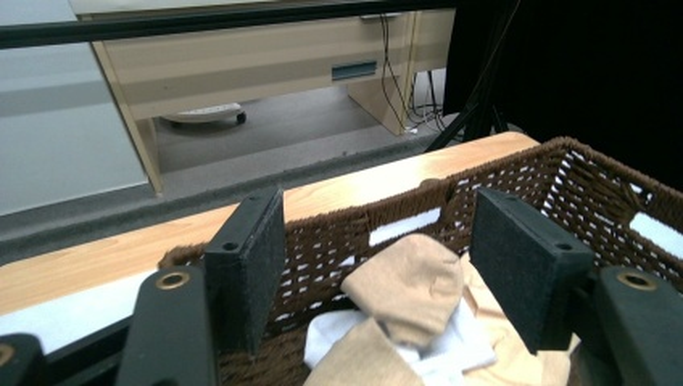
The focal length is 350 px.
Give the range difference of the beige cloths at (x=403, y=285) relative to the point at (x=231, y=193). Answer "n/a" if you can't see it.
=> around -1.162 m
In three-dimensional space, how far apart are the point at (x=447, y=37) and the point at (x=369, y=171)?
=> around 1.378 m
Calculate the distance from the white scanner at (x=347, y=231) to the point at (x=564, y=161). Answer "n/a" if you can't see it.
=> n/a
